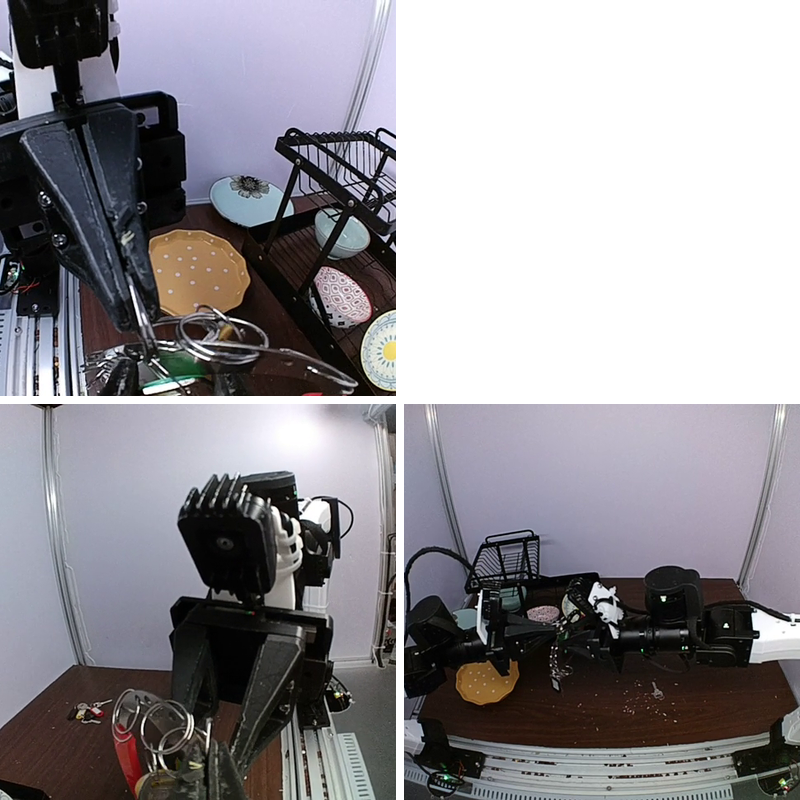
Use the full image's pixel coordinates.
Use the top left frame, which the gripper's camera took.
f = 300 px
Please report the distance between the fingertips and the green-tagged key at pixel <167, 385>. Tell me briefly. From the fingertips, the distance to the green-tagged key at pixel <167, 385> comes to 11 millimeters.
